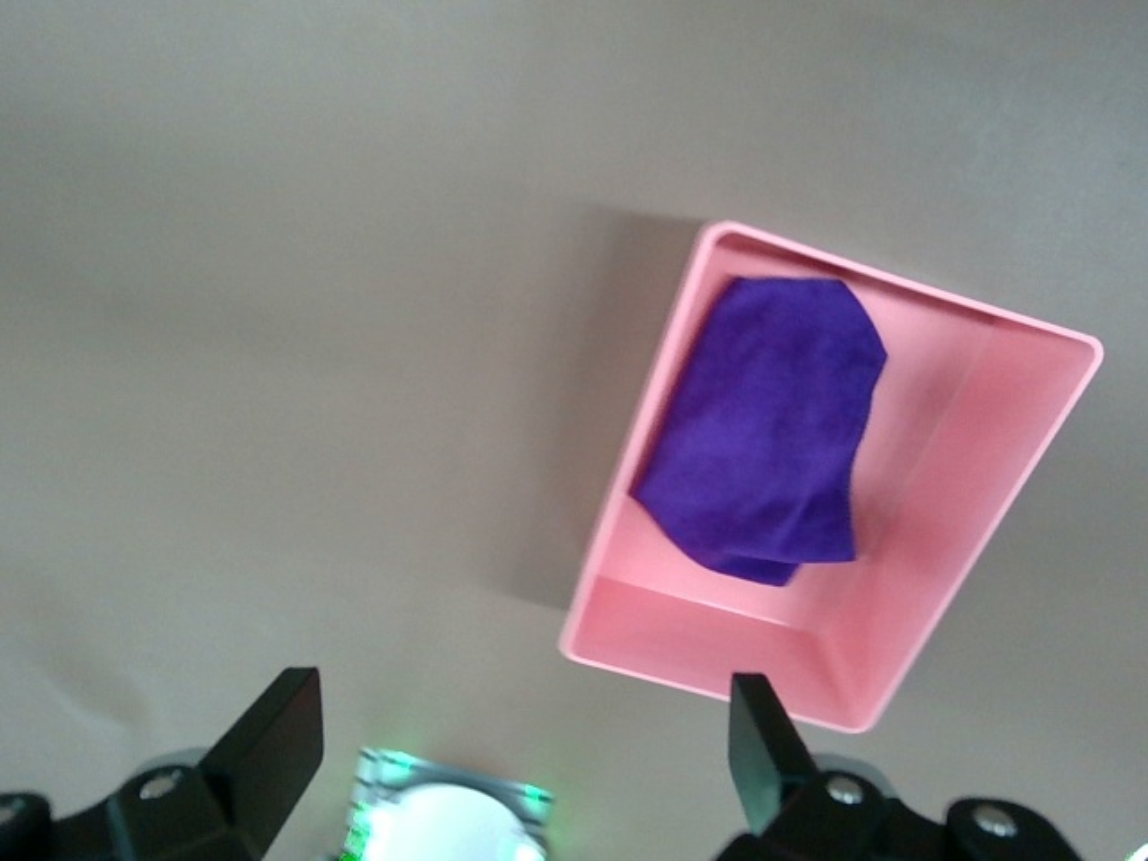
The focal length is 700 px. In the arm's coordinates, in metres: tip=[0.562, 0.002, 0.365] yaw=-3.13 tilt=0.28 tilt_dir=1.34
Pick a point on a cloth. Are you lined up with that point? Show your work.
Cloth: pixel (774, 422)
Where the gripper would land: (591, 322)
Gap right in the image ≈ 0.134 m
Gap up in the image ≈ -0.071 m
Image right, in the arm's axes = (cos(yaw), sin(yaw)) = (cos(-3.13), sin(-3.13)) = (-1.000, -0.012)
Image up, in the arm's axes = (-sin(yaw), cos(yaw)) = (0.012, -1.000)
Move = gap right × image right + gap up × image up = 0.134 × (-1.000, -0.012) + (-0.071) × (0.012, -1.000) = (-0.135, 0.069) m
New position = tip + move = (0.562, 0.002) + (-0.135, 0.069) = (0.427, 0.071) m
Distance to move = √((-0.135)² + 0.069²) = 0.152 m
Lined up (within 0.02 m)? 0.152 ≥ 0.02, so no
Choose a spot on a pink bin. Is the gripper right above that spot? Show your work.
Pink bin: pixel (646, 637)
Where the gripper would land: (591, 322)
Gap right in the image ≈ 0.043 m
Gap up in the image ≈ -0.238 m
Image right, in the arm's axes = (cos(yaw), sin(yaw)) = (cos(-3.13), sin(-3.13)) = (-1.000, -0.012)
Image up, in the arm's axes = (-sin(yaw), cos(yaw)) = (0.012, -1.000)
Move = gap right × image right + gap up × image up = 0.043 × (-1.000, -0.012) + (-0.238) × (0.012, -1.000) = (-0.046, 0.237) m
New position = tip + move = (0.562, 0.002) + (-0.046, 0.237) = (0.516, 0.239) m
Distance to move = √((-0.046)² + 0.237²) = 0.241 m
Lined up (within 0.02 m)? 0.241 ≥ 0.02, so no
